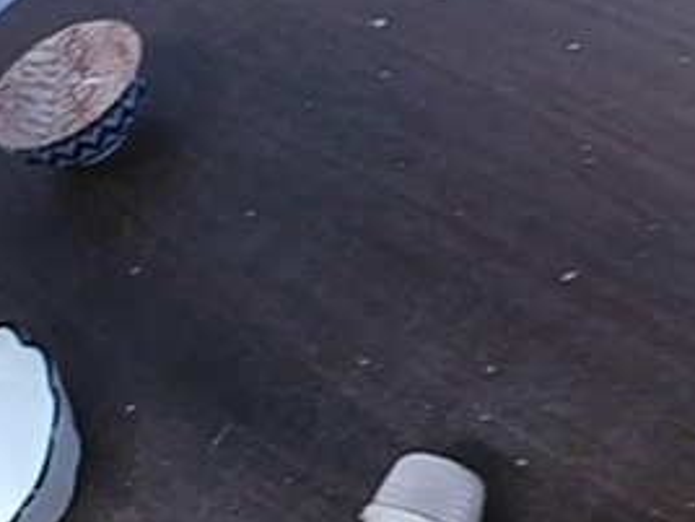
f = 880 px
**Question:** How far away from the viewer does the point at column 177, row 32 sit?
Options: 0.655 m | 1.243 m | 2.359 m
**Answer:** 0.655 m

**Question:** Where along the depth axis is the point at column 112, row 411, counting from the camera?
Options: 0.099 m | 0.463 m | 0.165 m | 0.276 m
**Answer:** 0.463 m

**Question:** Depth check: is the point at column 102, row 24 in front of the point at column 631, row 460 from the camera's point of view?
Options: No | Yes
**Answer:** No

